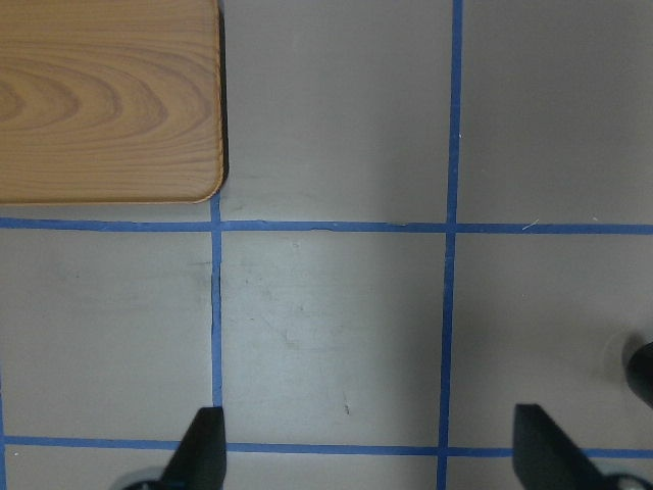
Does the tray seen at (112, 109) sit on the left-hand side of the gripper in this picture?
yep
What's the approach distance from the fingertips to the tray in cm?
33.6 cm
Check the wrist cam and decide if the hand goes up or down to aim at the tray.
up
